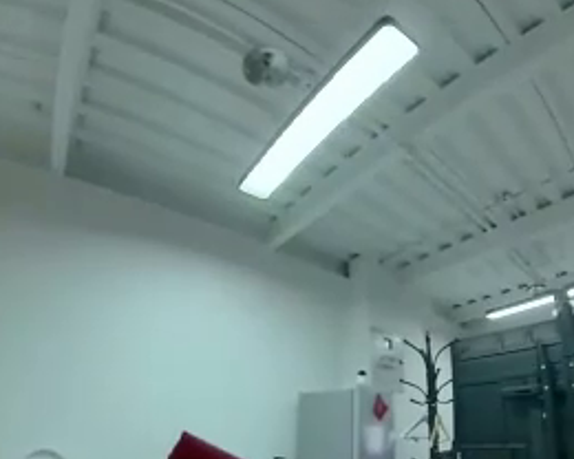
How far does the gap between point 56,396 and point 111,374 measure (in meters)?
0.330

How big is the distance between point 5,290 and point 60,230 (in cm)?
49.0

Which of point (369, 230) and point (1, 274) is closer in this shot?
point (1, 274)

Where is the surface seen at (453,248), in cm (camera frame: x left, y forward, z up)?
(-154.9, 294.1, -11.5)

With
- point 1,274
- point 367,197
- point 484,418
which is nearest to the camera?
point 484,418

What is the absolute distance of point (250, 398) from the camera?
204.0 centimetres

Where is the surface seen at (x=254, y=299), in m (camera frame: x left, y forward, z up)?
(0.244, 2.462, -0.514)

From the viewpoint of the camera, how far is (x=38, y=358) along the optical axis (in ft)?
4.816

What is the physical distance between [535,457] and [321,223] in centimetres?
223.0

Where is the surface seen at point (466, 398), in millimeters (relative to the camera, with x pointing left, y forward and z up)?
(-923, 1384, -804)

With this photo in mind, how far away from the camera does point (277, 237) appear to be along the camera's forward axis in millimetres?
2693

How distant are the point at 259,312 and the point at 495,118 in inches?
79.72

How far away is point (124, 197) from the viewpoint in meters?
2.257

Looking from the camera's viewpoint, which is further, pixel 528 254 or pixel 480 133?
pixel 528 254

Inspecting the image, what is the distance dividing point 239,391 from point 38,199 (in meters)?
1.814

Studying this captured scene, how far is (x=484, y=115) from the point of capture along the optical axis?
182.2 cm

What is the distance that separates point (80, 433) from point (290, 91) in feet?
7.070

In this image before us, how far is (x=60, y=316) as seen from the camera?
164.8cm

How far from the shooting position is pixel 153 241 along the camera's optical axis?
2219 millimetres

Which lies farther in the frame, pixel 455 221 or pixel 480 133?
pixel 455 221

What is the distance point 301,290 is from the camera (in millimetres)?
2766

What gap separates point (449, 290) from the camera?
144.56 inches

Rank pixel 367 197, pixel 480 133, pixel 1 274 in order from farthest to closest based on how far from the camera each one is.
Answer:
pixel 367 197 > pixel 480 133 > pixel 1 274
